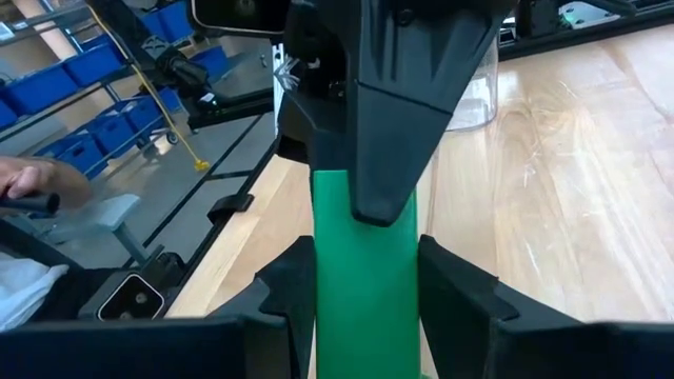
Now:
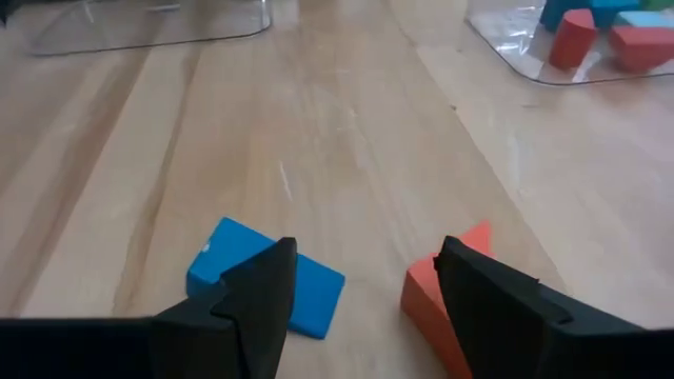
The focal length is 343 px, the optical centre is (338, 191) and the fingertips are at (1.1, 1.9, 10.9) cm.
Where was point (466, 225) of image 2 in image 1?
out of view
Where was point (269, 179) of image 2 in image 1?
[517, 258]
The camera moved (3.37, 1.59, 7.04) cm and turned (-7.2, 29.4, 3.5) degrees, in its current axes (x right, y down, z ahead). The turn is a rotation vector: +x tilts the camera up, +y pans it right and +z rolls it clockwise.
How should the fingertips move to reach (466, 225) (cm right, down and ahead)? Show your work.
Same point in image 1: out of view, so can't triangulate
Estimated depth ≈ 16.9 cm
Right of the camera = (x - centre x) · depth / focal length = (466 - 338) · 16.9 / 343 = 6.3 cm
Down from the camera = (y - centre y) · depth / focal length = (225 - 191) · 16.9 / 343 = 1.7 cm
Offset = (right, down, depth) - fingertips = (6.3, 1.7, 16.9) - (1.1, 1.9, 10.9) = (5.2, -0.2, 6.0) cm
Between the fingers? no
